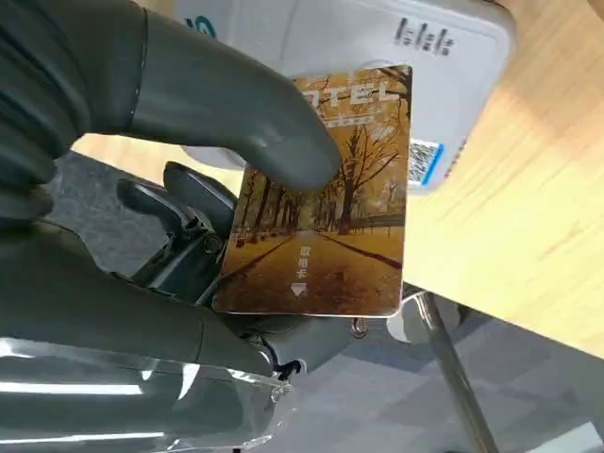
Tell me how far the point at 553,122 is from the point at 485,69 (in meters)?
0.080

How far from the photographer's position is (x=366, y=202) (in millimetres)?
113

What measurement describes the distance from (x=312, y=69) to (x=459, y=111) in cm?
6.3

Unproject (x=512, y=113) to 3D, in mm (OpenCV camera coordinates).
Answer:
(107, -57, 199)

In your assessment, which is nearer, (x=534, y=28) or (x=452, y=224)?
(x=534, y=28)

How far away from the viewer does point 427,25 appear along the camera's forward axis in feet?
0.460

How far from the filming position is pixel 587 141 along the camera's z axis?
21.4 cm

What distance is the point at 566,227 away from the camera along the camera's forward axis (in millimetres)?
259

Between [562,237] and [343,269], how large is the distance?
0.749 feet

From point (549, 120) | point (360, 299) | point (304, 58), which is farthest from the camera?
point (549, 120)

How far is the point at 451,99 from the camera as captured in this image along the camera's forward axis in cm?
15.9

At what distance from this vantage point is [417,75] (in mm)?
152

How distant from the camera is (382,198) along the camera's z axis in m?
0.112

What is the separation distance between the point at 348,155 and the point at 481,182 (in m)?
0.138

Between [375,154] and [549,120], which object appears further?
[549,120]

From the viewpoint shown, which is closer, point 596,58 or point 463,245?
point 596,58

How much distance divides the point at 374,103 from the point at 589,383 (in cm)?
102.3

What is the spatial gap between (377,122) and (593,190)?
197mm

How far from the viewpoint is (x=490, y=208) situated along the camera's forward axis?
0.790 ft

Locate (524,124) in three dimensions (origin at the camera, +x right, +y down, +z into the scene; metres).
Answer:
(0.115, -0.053, 0.204)

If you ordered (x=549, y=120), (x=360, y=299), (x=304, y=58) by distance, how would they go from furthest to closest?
(x=549, y=120)
(x=304, y=58)
(x=360, y=299)

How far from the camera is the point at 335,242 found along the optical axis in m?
0.113

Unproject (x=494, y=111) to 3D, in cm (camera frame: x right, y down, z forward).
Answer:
(9.6, -5.7, 19.7)
